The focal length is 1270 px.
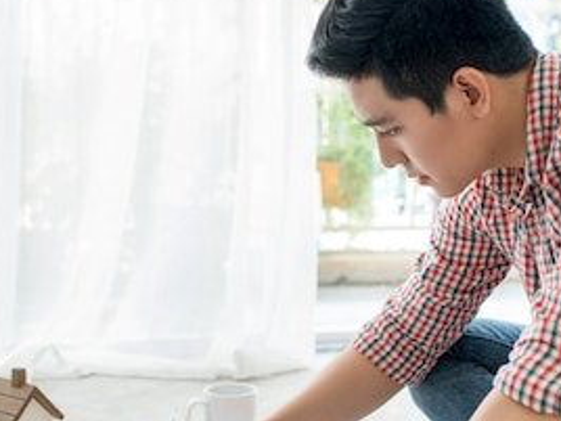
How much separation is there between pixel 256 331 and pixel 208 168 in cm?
34

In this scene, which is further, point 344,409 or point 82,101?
point 82,101

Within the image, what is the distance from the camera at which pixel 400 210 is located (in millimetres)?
4077

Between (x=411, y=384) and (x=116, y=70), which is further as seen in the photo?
(x=116, y=70)

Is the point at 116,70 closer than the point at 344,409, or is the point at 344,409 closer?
the point at 344,409

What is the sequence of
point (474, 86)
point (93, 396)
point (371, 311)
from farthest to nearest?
1. point (371, 311)
2. point (93, 396)
3. point (474, 86)

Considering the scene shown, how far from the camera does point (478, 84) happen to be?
4.14 ft

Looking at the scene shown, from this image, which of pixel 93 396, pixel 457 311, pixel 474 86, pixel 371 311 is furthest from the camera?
pixel 371 311

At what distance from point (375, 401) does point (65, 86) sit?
1.17 metres

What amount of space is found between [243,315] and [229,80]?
460mm

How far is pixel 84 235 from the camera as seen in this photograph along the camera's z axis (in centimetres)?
249

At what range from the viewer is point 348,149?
394 centimetres

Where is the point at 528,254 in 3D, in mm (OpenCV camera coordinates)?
(274, 48, 1395)

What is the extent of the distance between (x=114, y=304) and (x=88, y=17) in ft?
1.82

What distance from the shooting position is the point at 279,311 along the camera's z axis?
8.33 feet

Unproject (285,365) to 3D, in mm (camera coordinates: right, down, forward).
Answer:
(10, 308, 2518)

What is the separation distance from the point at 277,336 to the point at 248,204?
27 centimetres

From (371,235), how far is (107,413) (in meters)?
1.95

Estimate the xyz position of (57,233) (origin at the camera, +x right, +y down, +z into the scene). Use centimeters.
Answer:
(-43, 5, 249)

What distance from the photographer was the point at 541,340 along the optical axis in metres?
1.12

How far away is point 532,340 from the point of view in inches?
44.5

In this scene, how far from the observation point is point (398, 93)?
4.13ft

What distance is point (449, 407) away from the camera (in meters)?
1.54
